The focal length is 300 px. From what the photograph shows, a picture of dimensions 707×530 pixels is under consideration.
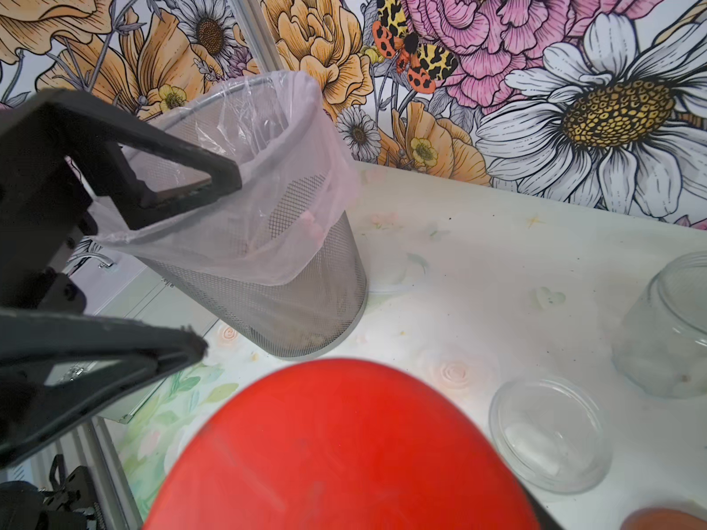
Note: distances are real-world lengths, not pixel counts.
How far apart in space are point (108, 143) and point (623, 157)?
54.7 centimetres

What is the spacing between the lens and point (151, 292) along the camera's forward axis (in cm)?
43.9

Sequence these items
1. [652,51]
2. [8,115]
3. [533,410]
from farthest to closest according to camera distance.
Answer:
[652,51] → [533,410] → [8,115]

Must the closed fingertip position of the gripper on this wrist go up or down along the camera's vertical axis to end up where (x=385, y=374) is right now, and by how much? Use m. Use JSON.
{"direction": "up", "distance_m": 0.031}

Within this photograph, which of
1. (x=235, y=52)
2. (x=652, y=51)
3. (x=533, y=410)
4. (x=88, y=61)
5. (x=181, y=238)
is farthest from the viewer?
(x=235, y=52)

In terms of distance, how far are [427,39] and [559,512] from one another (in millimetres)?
564

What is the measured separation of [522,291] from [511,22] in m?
0.32

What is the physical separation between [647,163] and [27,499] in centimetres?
83.3

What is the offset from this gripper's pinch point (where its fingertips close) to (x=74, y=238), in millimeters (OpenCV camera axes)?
(-140, -67, 54)

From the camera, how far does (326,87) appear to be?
0.65 meters

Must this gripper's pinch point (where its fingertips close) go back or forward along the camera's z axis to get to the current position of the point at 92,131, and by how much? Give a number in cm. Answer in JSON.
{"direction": "forward", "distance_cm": 4.5}

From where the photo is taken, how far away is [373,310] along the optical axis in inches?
18.22

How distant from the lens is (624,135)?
38.8 cm

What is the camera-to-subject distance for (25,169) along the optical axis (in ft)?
0.38

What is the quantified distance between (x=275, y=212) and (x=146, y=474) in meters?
0.42

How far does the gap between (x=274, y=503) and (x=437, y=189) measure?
1.941ft

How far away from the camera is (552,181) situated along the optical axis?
1.594 feet

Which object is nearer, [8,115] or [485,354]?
[8,115]

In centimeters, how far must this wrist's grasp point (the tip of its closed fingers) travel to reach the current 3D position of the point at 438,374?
31.4

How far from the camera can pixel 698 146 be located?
1.161 feet

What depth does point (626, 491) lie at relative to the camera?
269 millimetres

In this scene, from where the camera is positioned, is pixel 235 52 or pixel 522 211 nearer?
pixel 522 211

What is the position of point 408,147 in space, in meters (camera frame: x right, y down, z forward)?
(0.111, -0.223, 0.619)

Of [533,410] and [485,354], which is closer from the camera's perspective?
[533,410]

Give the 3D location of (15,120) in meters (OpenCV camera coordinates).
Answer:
(-0.131, -0.052, 0.115)

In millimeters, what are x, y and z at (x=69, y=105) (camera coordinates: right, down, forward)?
(-126, -66, 131)

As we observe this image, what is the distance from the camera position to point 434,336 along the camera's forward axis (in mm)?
410
